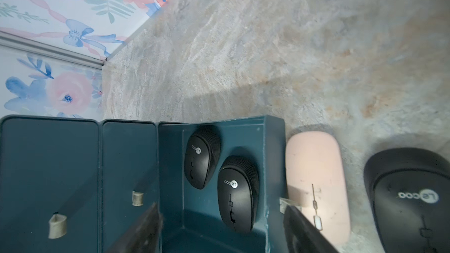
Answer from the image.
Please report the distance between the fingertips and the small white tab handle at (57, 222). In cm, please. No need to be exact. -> 17 cm
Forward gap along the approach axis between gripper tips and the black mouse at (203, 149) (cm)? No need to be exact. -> 16 cm
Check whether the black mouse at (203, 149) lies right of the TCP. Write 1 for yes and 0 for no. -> 0
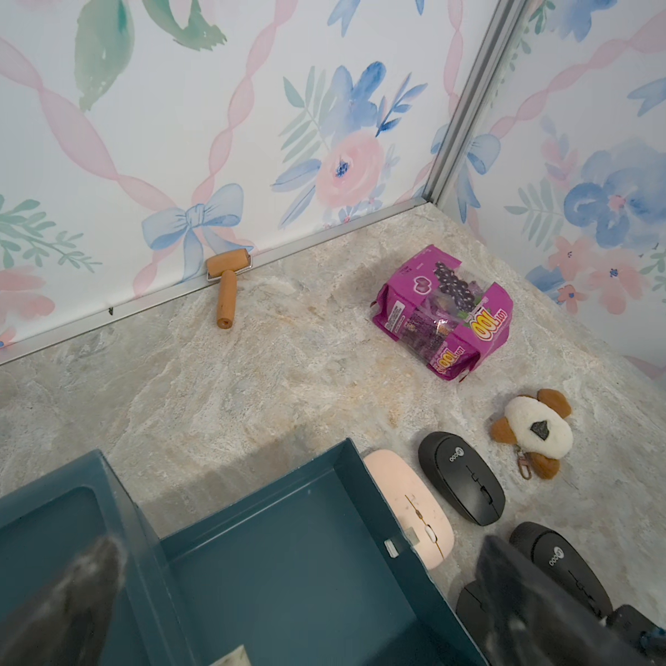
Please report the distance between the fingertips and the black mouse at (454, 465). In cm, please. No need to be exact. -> 34 cm
